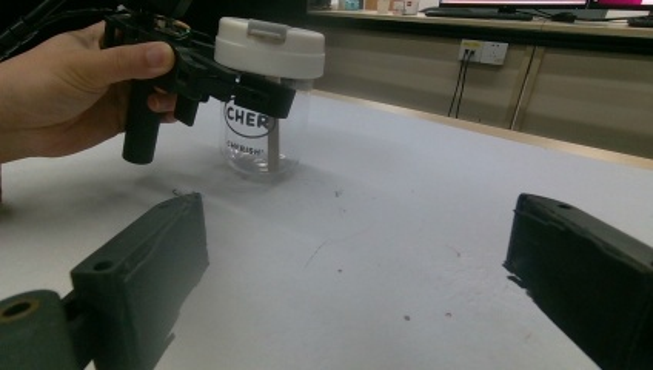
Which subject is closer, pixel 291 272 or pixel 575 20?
pixel 291 272

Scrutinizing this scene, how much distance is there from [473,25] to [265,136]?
1.323 m

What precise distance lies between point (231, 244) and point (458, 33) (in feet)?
4.635

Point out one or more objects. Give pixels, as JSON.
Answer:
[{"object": "clear jar", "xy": [256, 134]}]

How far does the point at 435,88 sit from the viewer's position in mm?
1459

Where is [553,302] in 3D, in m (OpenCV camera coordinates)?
(0.053, 0.028, 0.078)

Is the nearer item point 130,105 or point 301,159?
point 130,105

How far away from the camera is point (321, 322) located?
0.548 ft

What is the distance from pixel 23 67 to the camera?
200 mm

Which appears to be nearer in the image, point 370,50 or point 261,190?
point 261,190

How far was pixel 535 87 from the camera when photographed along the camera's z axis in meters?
1.285

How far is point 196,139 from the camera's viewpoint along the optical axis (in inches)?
14.51

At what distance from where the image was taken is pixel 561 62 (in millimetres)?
1211

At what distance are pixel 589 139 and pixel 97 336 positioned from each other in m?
1.589

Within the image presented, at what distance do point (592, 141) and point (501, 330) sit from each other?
1.435 m

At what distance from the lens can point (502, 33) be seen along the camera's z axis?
125.9 centimetres

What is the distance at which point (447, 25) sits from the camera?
4.378 ft

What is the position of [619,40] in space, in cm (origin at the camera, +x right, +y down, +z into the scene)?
(97.8, -47.8, 110.8)
